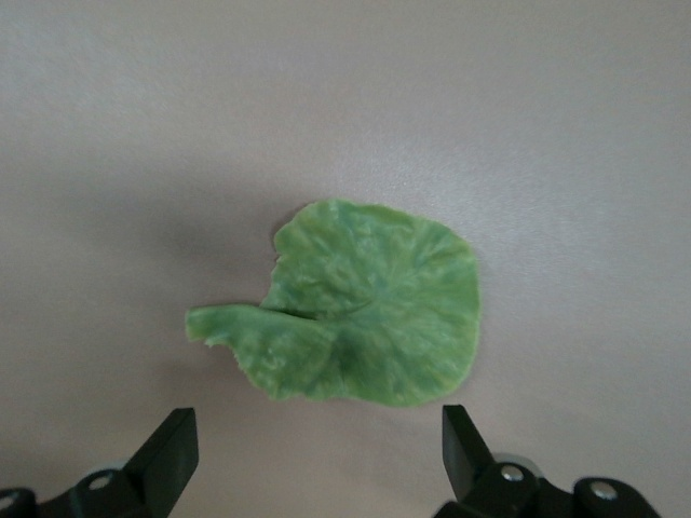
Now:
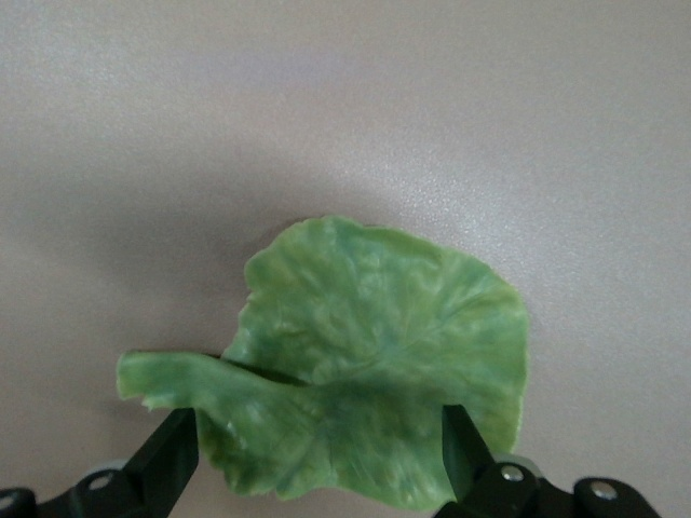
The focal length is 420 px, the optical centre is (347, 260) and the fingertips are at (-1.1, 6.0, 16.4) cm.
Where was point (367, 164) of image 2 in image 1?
[358, 159]
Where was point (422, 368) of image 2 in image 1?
[405, 304]
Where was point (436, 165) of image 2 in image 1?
[408, 157]
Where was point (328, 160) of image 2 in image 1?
[330, 158]
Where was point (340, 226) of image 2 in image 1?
[341, 205]
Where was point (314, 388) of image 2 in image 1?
[328, 323]
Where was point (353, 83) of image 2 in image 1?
[344, 102]
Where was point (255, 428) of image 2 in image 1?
[288, 353]
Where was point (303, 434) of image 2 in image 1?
[323, 352]
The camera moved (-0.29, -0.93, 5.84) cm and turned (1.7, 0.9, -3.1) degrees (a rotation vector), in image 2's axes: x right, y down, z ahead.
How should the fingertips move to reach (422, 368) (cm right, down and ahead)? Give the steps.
In image 1: (405, 304)
Lens distortion: small
Without the rotation = (405, 304) rotated by (-1.7, -0.9, 3.1) degrees = (396, 319)
Shift in y = 319 - 368 = -49 px
Pixels from centre = 319 - 260 = 59 px
Depth = (focal length · move down - pixels from centre · move ahead) / shift = (420 · (-0.93) - 59 · 5.84) / (-49) = (-390.6 - 344.56) / (-49) = -735.16 / (-49) = 15.0 cm
Right of the camera = (x - centre x) · depth / focal length = (422 - 347) · 15.0 / 420 = 2.7 cm
Down from the camera = (y - centre y) · depth / focal length = (368 - 260) · 15.0 / 420 = 3.9 cm
Offset = (right, down, depth) - fingertips = (2.7, 3.9, 15.0) - (-1.1, 6.0, 16.4) = (3.8, -2.1, -1.4) cm
Between the fingers? no
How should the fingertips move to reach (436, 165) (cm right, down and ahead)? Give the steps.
In image 1: (408, 157)
Lens distortion: small
Without the rotation = (408, 157) rotated by (-1.7, -0.9, 3.1) degrees = (406, 174)
Shift in x = 406 - 436 = -30 px
Pixels from centre = 406 - 347 = 59 px
Depth = (focal length · move right - pixels from centre · move ahead) / shift = (420 · (-0.29) - 59 · 5.84) / (-30) = (-121.8 - 344.56) / (-30) = -466.36 / (-30) = 15.5 cm
Right of the camera = (x - centre x) · depth / focal length = (436 - 347) · 15.5 / 420 = 3.3 cm
Down from the camera = (y - centre y) · depth / focal length = (165 - 260) · 15.5 / 420 = -3.5 cm
Offset = (right, down, depth) - fingertips = (3.3, -3.5, 15.5) - (-1.1, 6.0, 16.4) = (4.4, -9.5, -0.9) cm
Between the fingers? no
